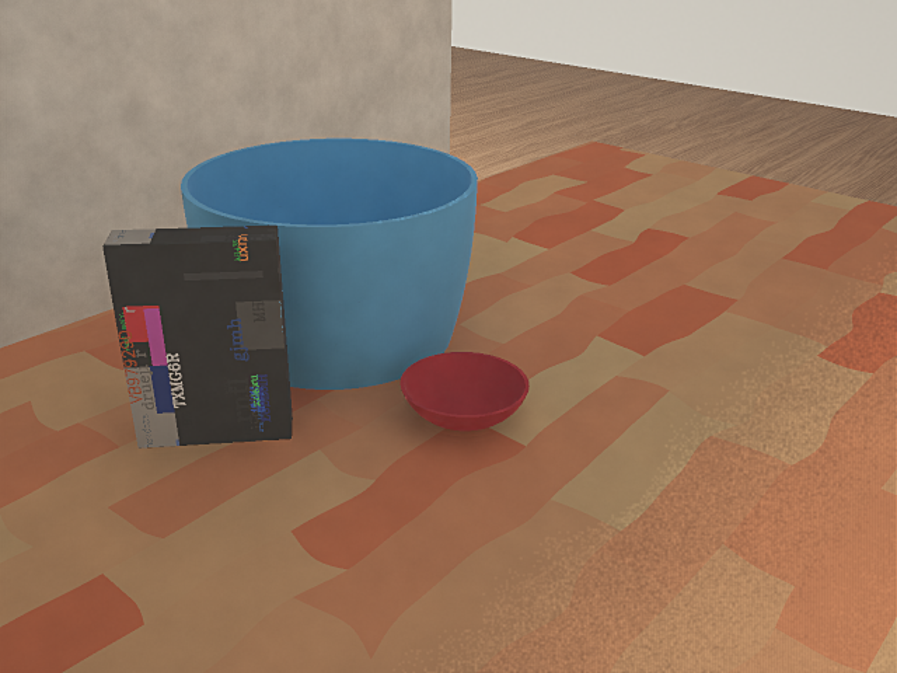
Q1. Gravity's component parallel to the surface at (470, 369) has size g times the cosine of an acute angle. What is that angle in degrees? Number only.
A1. 34

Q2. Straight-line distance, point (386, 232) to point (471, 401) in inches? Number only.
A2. 6.0

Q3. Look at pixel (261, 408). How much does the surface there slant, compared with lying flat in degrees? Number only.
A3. 90

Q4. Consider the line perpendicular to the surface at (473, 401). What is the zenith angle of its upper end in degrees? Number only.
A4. 1

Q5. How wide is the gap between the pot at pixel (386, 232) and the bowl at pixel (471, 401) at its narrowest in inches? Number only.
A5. 0.7

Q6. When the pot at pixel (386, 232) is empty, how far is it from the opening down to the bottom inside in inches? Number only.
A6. 5.6

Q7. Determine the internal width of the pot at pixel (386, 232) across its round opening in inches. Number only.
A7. 9.3

